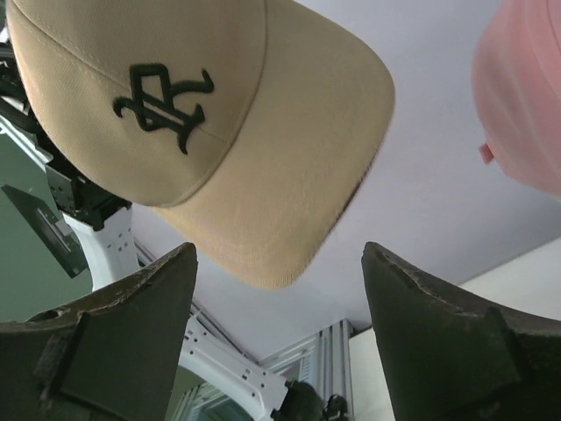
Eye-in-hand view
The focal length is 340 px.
### Is distance camera to point (232, 172) smaller than 160 millimetres?
No.

### Tell me how far into the scene point (323, 278) sits, measured from the camera.
791 millimetres.

### distance from camera to point (59, 110)?
194 millimetres.

### Please estimate how far point (401, 349) lies from point (323, 278).
700 millimetres.

### What depth would a depth sensor at the camera report for point (411, 111)?
629 millimetres.

